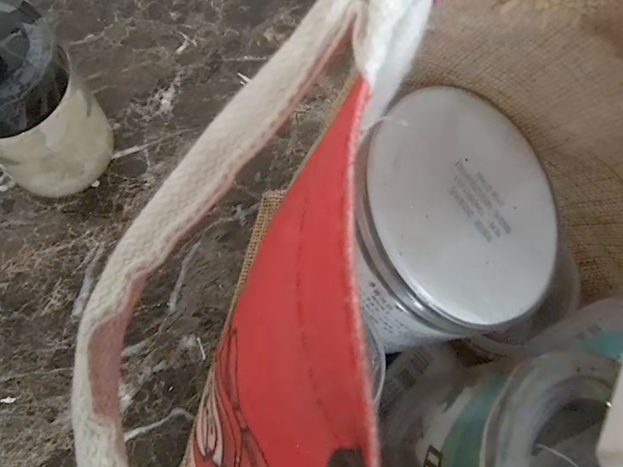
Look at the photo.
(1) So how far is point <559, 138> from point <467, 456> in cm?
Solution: 11.4
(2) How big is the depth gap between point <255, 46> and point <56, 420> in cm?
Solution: 5.9
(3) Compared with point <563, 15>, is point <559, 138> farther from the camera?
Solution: yes
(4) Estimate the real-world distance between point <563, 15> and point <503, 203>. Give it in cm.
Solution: 6.4
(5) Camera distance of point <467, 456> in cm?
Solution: 18.0
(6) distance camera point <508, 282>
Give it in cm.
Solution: 19.4
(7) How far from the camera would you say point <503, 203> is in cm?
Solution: 20.1
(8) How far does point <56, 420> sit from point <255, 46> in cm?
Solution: 24.6
